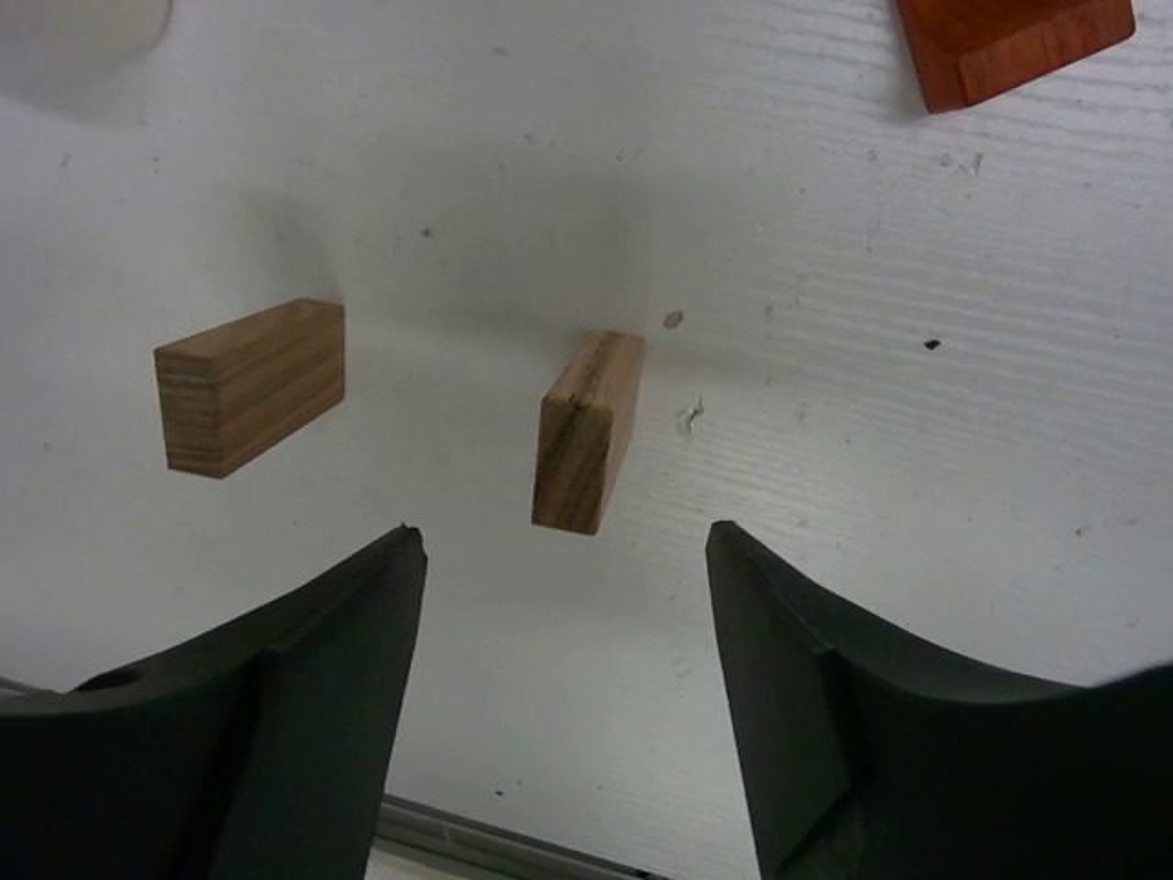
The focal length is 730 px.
What gripper opening do I need for the light tan wooden block seen at column 242, row 384? 0.031 metres
If I'm looking through this camera, how far away is the light tan wooden block seen at column 242, row 384? 0.167 metres
